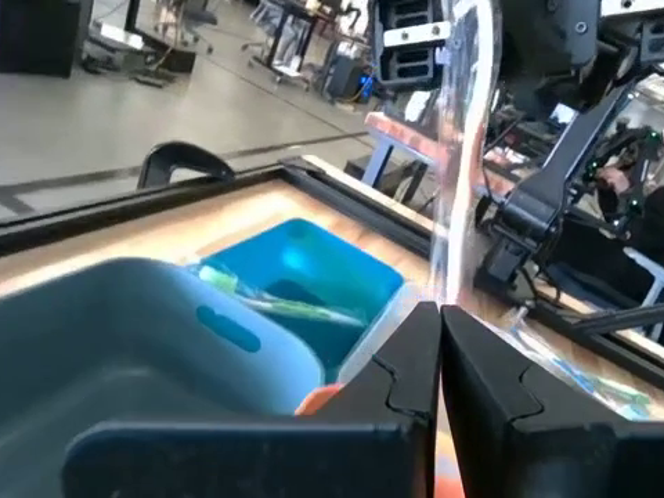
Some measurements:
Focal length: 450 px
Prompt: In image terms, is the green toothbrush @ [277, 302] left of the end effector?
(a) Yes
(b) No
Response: (a) Yes

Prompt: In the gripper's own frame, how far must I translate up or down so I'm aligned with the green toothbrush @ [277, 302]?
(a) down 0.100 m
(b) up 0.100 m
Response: (a) down 0.100 m

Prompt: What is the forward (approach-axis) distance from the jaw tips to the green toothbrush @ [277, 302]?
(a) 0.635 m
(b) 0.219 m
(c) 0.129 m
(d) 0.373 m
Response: (b) 0.219 m

